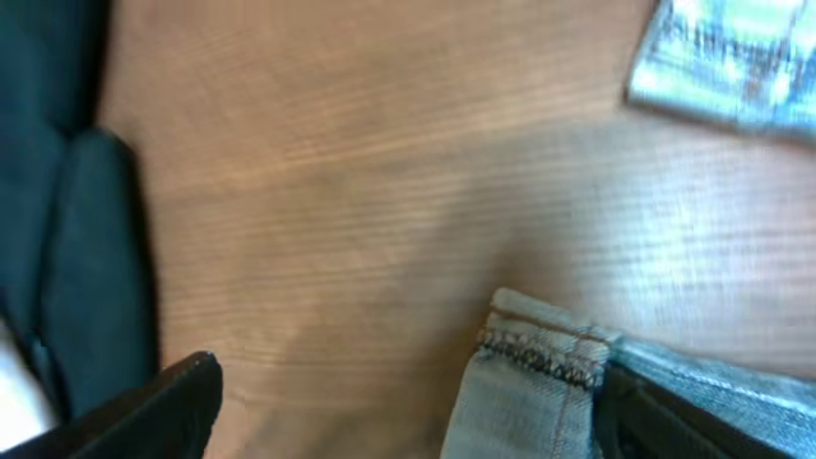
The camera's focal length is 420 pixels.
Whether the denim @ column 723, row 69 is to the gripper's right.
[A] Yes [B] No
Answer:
A
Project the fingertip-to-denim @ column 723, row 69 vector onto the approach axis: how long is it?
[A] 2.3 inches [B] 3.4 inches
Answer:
A
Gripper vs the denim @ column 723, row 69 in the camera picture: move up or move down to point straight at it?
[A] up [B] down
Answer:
A
